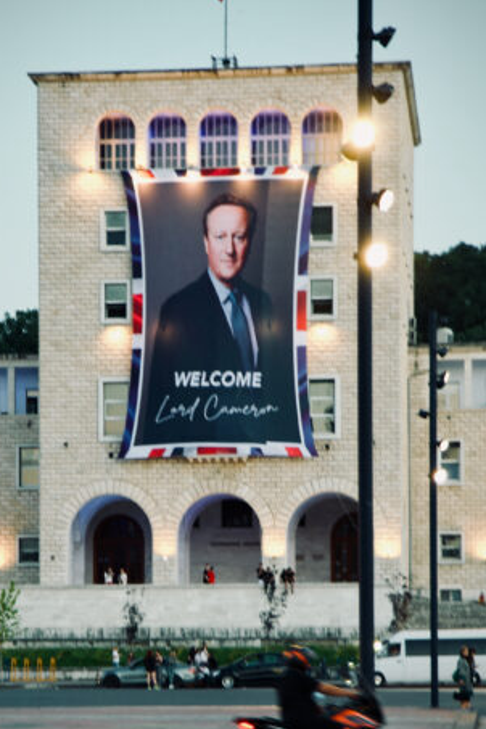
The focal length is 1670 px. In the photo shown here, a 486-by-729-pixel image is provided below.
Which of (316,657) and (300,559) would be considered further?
(300,559)

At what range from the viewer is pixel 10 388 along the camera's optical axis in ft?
219

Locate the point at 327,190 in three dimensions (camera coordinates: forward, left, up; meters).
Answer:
(59.39, -3.01, 6.18)

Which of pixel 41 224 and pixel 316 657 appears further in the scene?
pixel 41 224

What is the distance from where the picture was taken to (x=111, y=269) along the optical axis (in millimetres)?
59661

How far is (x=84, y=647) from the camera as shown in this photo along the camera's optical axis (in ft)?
183

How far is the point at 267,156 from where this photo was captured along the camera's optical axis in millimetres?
59566

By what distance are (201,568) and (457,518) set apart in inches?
395

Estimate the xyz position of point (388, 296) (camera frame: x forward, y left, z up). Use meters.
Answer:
(59.77, -5.21, 2.42)

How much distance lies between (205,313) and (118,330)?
373cm

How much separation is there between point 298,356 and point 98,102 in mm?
11819

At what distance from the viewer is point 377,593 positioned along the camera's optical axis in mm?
57974

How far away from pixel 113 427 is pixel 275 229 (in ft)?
30.2

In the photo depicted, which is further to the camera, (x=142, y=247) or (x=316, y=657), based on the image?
(x=142, y=247)

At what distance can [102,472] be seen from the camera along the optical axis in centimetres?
5945

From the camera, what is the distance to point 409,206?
224 feet

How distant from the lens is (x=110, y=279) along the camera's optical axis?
59.7 m

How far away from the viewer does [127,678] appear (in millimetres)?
48529

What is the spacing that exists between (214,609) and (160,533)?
3.59 meters

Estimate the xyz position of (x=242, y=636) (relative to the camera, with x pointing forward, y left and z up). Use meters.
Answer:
(56.41, 0.03, -9.21)

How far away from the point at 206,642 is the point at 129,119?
62.1 ft
